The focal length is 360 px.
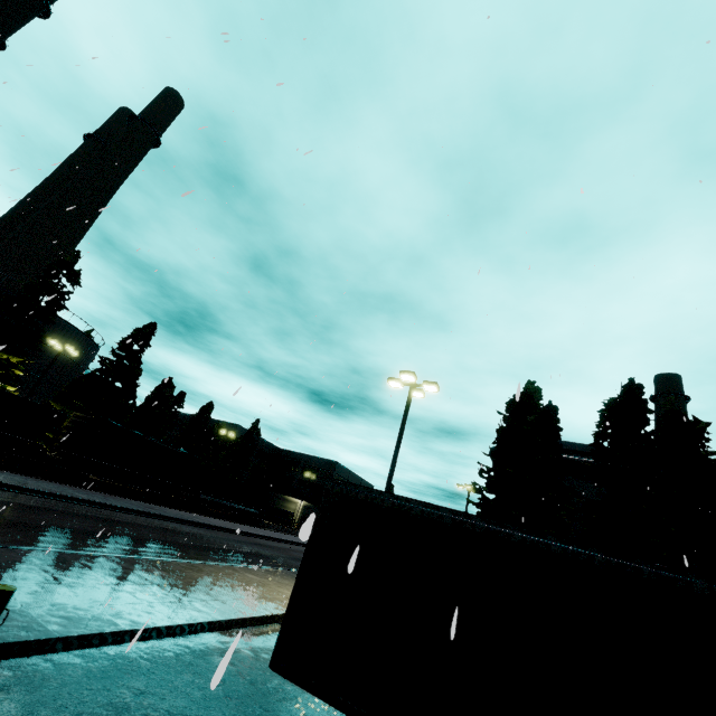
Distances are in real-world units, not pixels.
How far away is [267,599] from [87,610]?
664 centimetres

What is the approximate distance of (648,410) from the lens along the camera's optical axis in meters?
17.8

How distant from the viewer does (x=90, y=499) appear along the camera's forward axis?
2191cm

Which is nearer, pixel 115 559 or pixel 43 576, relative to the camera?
pixel 43 576

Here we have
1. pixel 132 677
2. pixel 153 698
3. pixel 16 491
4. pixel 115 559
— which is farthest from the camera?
pixel 16 491

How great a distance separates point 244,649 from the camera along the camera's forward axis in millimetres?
8164

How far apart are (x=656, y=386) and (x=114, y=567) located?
1987 inches

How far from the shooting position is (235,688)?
6410 mm

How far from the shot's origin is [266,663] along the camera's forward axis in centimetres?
780

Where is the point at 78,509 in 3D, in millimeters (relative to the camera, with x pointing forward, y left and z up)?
(19094, 14887, -8085)

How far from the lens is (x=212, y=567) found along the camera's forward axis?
14367 mm

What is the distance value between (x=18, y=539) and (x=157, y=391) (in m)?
55.3

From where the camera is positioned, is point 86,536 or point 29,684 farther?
point 86,536

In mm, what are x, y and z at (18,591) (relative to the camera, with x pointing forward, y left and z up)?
(6969, 6609, -4541)

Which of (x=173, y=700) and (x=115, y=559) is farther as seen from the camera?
(x=115, y=559)

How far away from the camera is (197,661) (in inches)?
272

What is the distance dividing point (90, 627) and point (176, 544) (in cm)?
1349

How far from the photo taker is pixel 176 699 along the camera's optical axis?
18.2ft

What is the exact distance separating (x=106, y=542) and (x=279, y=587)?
23.2ft

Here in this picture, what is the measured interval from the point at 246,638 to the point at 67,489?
844 inches

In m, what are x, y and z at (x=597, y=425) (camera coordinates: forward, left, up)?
(18.78, -12.59, -3.55)

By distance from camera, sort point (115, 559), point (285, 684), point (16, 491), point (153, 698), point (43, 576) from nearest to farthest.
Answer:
point (153, 698)
point (285, 684)
point (43, 576)
point (115, 559)
point (16, 491)

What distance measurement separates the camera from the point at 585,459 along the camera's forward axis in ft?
104
